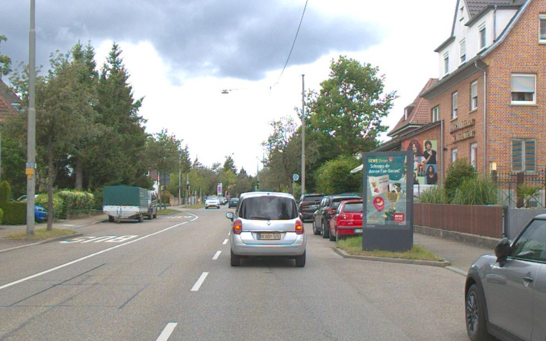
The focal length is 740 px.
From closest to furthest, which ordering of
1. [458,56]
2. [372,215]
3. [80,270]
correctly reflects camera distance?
[80,270], [372,215], [458,56]

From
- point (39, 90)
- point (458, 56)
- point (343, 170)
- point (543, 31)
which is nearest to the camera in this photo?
point (39, 90)

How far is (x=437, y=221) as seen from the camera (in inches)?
1071

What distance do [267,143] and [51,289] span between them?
4846 cm

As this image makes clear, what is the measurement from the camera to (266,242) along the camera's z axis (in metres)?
15.2

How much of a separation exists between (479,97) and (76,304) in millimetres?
31433

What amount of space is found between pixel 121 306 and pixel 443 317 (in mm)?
4308

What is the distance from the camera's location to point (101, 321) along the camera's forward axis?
8866 millimetres

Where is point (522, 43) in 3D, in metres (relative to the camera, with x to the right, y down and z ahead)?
(12.33, -6.01, 36.93)

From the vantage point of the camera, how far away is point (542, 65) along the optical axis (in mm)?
36905

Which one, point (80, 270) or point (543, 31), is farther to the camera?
point (543, 31)

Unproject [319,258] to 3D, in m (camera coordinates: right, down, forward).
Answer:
(1.14, 2.06, 18.21)

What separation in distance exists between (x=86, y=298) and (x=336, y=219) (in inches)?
580

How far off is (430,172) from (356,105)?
2154 centimetres

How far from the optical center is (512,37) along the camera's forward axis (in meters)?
36.9

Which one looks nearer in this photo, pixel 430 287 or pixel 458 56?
pixel 430 287

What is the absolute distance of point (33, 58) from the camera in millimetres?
27039

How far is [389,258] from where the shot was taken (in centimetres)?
1789

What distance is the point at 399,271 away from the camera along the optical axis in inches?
610

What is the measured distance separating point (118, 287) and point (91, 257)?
21.4 feet

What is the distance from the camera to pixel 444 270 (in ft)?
52.3

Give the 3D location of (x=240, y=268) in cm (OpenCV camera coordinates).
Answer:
(-68, 196, 1550)

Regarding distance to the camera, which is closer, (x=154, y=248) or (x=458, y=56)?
(x=154, y=248)
